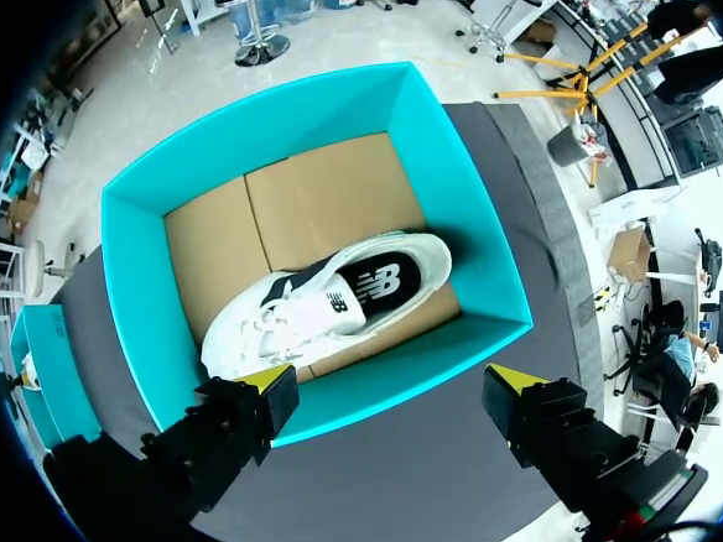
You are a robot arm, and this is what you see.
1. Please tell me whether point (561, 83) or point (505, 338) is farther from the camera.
Point (561, 83).
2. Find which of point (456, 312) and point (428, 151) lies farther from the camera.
Point (456, 312).
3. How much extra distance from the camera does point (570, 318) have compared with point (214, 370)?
Approximately 116 mm.
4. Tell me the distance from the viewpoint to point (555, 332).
Approximately 349 mm.
